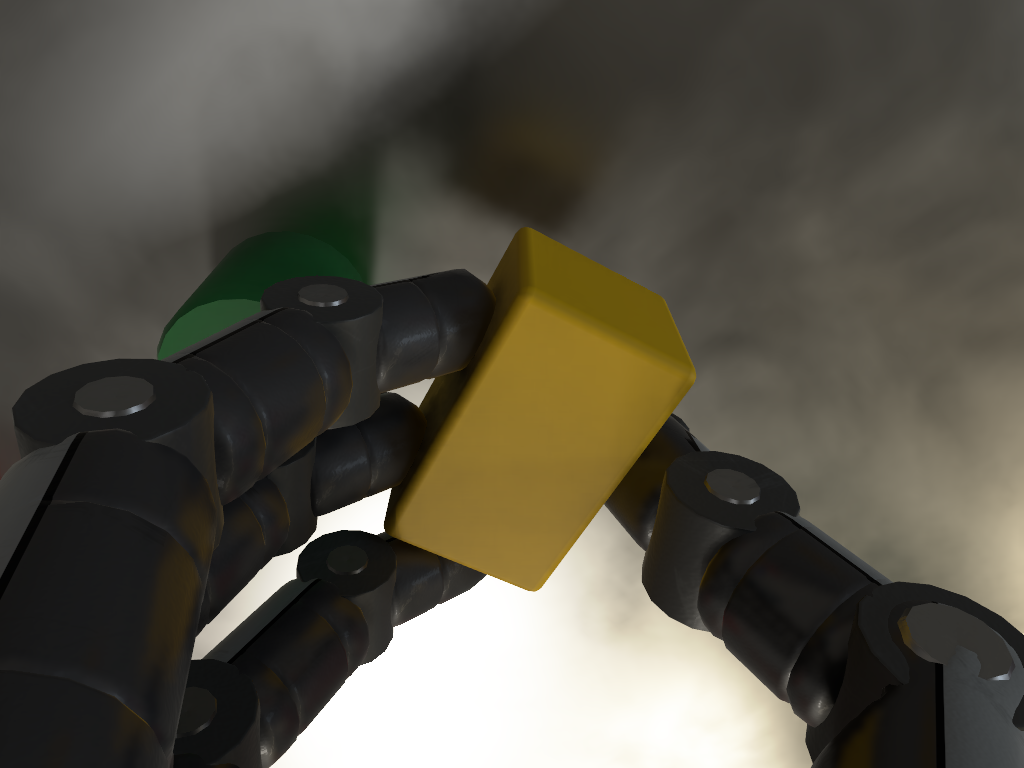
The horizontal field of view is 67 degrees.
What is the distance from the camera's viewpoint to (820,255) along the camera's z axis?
0.175 meters

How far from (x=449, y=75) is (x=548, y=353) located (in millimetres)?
74

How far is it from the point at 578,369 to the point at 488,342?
0.014 meters

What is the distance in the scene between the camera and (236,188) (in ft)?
0.539

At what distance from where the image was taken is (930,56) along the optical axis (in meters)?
0.155

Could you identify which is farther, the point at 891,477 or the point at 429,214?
the point at 891,477

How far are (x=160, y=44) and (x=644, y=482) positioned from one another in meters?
0.125

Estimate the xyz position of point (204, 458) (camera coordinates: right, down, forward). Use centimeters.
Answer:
(-3.1, 0.7, 7.7)

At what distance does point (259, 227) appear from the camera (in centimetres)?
16.8

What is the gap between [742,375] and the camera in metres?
0.189

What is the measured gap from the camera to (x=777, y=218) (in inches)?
6.71

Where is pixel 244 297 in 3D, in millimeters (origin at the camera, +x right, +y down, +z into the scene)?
(-48, -16, 138)

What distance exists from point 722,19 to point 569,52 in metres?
0.030

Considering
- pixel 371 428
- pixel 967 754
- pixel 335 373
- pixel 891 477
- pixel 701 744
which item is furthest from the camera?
pixel 701 744

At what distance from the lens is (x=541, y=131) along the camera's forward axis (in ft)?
0.525

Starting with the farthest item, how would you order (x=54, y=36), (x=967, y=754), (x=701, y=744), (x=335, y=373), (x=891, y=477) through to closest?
(x=701, y=744) → (x=891, y=477) → (x=54, y=36) → (x=335, y=373) → (x=967, y=754)

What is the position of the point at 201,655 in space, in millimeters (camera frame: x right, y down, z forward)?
(-93, 81, 231)

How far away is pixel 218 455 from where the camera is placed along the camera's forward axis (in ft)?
0.264

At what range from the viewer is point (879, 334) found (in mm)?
185

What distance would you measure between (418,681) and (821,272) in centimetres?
16.7

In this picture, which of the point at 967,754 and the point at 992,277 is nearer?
the point at 967,754

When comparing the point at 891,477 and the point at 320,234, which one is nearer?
the point at 320,234

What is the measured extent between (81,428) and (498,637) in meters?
0.179
